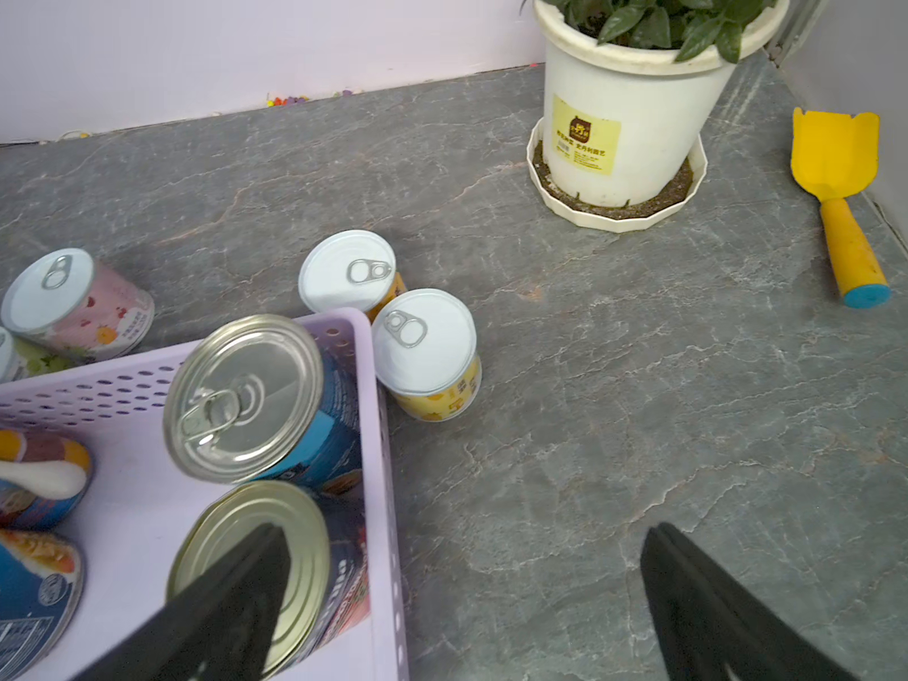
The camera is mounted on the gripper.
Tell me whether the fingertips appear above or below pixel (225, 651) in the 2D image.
The fingertips appear above pixel (225, 651) in the 2D image.

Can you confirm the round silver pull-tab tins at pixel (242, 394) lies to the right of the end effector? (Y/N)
N

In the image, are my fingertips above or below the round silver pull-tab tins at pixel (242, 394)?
In the image, the fingertips are below the round silver pull-tab tins at pixel (242, 394).

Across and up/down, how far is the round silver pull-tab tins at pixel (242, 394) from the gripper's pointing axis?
Move the gripper 11.6 centimeters to the left and 2.9 centimeters down.

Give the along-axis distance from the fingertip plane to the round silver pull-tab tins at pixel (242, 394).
10.2 centimeters or so.

